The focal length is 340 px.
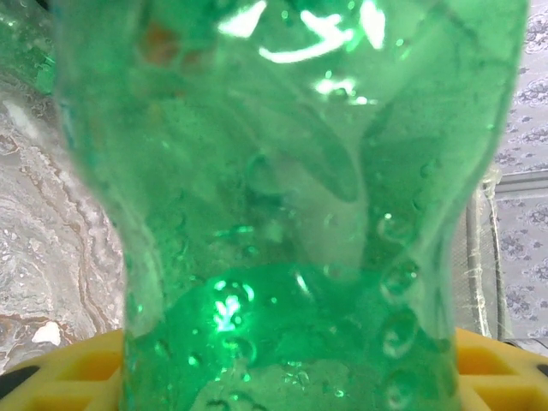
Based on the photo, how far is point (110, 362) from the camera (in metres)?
0.07

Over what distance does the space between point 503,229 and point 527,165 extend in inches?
5.47

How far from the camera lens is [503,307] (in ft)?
1.63

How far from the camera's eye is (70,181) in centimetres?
30.2

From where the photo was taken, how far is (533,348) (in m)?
0.60

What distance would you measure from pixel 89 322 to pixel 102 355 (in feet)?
0.92

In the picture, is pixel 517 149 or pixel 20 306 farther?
pixel 517 149

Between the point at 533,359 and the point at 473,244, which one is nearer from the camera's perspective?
the point at 533,359

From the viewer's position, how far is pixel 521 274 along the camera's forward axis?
2.154 feet

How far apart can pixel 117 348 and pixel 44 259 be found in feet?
0.87

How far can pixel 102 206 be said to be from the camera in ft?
1.05

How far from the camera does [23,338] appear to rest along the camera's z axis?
0.866 ft

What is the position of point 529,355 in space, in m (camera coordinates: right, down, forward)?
(0.049, 0.029, 0.064)

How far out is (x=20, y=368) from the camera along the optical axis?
63 millimetres

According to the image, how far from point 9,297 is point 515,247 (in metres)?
0.81

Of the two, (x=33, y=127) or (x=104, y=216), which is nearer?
(x=33, y=127)

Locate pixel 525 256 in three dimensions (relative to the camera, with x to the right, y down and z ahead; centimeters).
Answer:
(49.5, 10.1, 66.6)
